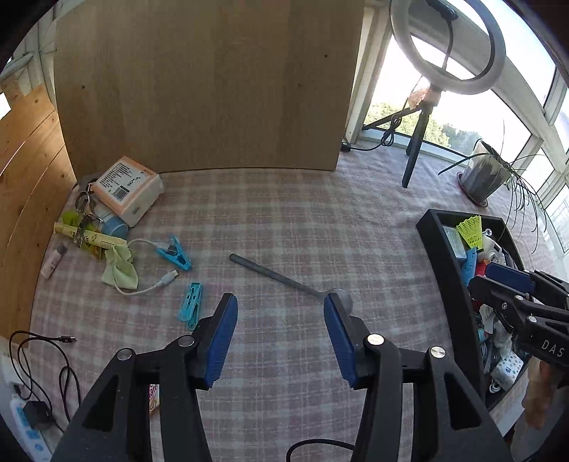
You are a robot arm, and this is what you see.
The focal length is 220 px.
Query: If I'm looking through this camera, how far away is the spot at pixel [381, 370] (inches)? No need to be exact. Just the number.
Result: 2
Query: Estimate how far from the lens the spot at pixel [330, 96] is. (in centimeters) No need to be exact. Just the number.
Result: 27
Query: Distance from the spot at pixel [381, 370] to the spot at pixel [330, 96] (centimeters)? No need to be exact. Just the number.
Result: 34
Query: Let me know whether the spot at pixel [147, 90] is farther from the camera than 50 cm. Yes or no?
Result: no
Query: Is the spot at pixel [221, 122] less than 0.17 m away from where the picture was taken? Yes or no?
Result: no
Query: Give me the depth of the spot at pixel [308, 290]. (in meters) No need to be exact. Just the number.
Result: 0.25
